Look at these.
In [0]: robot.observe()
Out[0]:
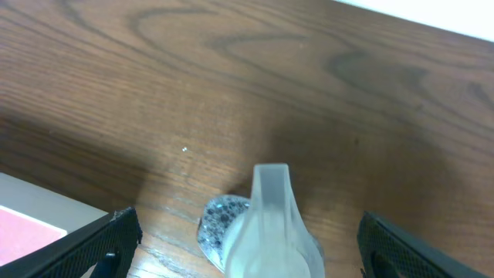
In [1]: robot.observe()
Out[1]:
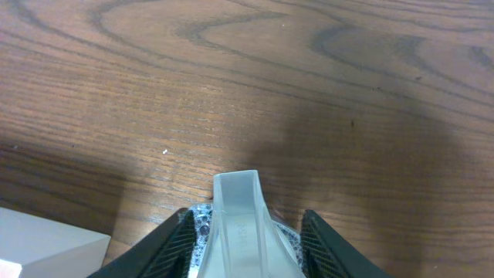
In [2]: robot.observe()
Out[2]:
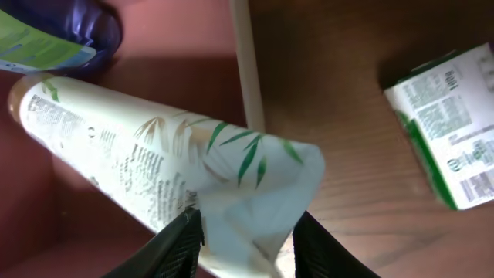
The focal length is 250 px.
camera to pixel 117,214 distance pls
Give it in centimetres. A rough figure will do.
21

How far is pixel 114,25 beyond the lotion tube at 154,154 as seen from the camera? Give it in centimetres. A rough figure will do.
9

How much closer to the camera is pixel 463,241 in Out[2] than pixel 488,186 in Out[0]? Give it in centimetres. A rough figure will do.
9

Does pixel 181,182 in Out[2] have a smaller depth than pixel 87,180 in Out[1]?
yes

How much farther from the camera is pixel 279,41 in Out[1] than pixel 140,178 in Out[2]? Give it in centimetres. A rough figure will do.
16

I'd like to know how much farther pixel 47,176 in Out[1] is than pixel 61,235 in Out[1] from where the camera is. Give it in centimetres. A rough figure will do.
4

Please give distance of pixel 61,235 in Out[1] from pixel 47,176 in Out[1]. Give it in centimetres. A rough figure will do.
7

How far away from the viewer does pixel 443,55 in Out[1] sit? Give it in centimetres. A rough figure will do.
26

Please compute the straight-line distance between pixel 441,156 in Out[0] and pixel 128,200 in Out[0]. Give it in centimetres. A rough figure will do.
33

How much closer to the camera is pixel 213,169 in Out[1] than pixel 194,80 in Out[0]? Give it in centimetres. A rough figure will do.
5

